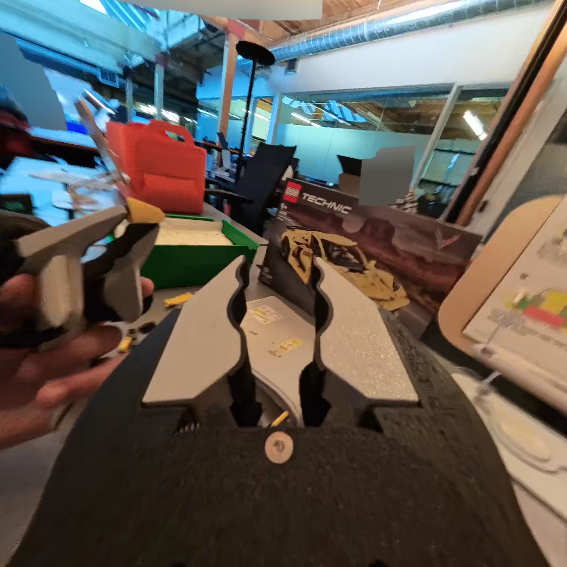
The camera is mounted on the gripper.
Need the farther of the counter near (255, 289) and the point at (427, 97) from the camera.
point at (427, 97)
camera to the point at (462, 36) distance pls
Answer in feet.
9.6
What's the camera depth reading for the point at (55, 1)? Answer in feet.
12.7
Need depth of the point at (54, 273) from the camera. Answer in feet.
0.4
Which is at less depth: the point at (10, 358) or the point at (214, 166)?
point at (10, 358)
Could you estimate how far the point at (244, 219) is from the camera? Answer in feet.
4.3
